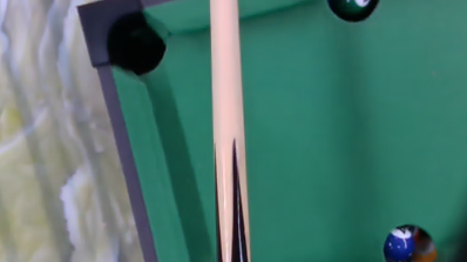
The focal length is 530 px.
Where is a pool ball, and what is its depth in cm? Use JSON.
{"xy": [398, 249], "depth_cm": 36.1}
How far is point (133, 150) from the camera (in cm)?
33.5
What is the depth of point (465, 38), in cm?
35.0
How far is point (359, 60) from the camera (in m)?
0.35
